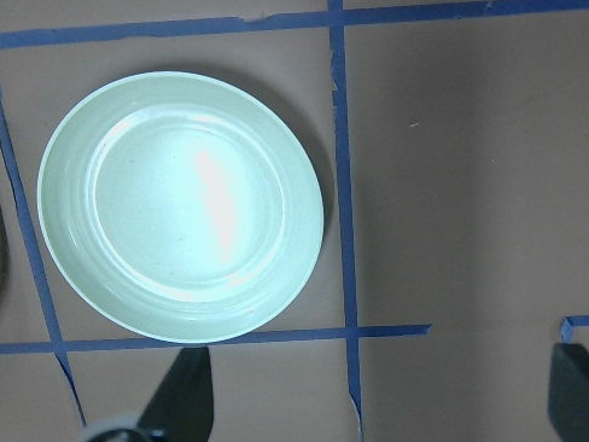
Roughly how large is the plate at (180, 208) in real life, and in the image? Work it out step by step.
True span ≈ 19.6 cm
Edges: (49, 141), (310, 272)
Apparent span = √((310 − 49)² + (272 − 141)²) = 292 px
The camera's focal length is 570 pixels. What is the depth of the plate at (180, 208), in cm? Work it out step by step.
Depth = focal length × true span ÷ apparent span = 570 × 19.6 ÷ 292 = 38.3 cm
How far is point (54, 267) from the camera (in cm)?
43.1
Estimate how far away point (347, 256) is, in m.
0.427
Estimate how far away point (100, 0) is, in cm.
36.6
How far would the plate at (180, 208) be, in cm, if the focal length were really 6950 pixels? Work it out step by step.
Depth = focal length × true span ÷ apparent span = 6950 × 19.6 ÷ 292 = 466.5 cm
